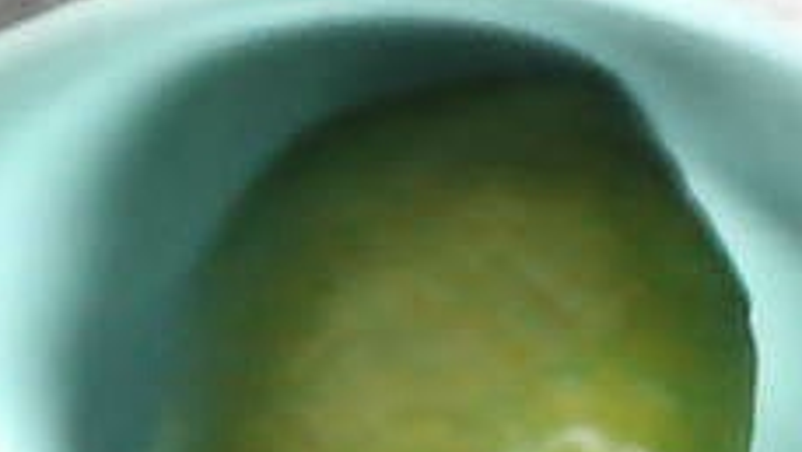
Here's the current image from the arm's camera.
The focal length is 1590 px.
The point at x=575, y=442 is 0.047 m above the table.
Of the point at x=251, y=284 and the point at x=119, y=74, the point at x=119, y=74 is lower.
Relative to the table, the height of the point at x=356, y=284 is 0.038 m.
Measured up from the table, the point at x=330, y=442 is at 0.044 m.
